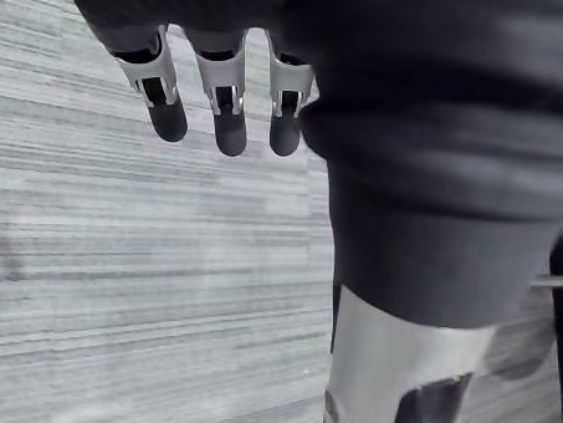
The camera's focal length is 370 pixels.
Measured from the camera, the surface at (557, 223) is 0.06 metres away.
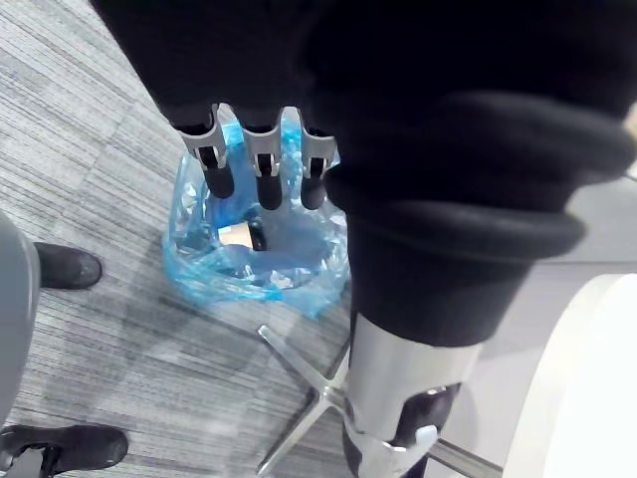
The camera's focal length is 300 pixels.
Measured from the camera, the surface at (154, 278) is 0.54 metres away.
